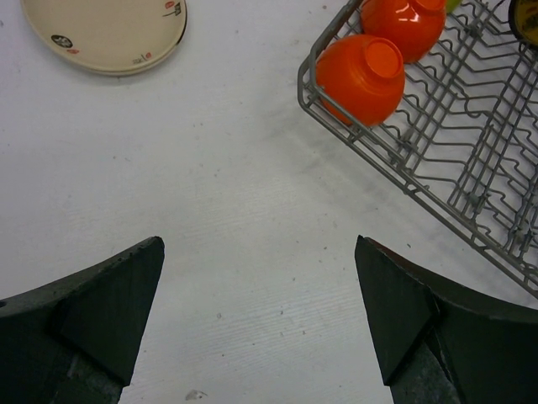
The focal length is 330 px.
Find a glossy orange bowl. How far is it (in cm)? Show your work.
Pixel: (409, 23)
Opposite edges: (364, 31), (441, 31)
Apparent span = 441 - 364 = 77 px
True span: about 9.4 cm
Depth = focal length * true span / apparent span = 330 * 9.4 / 77 = 40.3 cm
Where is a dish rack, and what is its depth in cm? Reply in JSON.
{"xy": [456, 146], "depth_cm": 43.7}
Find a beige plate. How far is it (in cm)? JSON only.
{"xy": [111, 37], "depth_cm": 34.1}
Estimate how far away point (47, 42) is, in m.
0.308
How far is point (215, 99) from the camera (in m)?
0.361
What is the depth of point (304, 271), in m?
0.353
